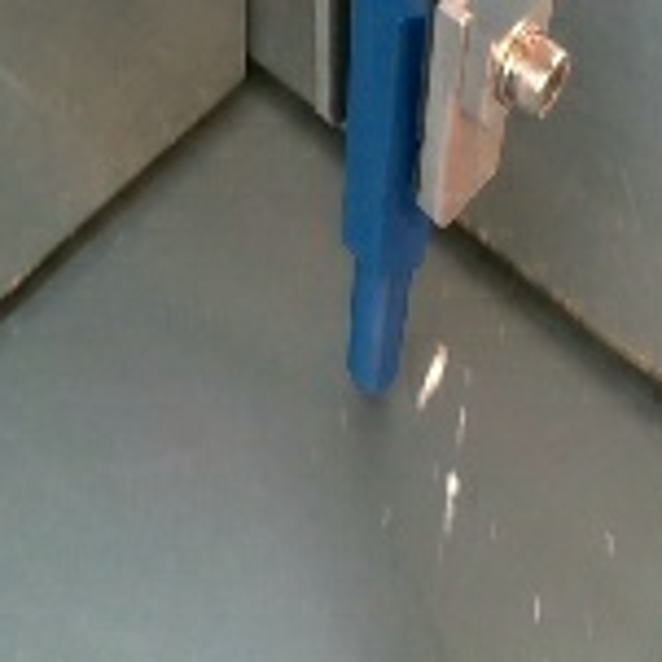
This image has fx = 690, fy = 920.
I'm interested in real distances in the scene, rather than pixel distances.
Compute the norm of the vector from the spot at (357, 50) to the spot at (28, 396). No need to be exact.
138 mm
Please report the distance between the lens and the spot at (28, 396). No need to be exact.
215 mm
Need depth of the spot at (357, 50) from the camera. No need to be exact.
136 mm
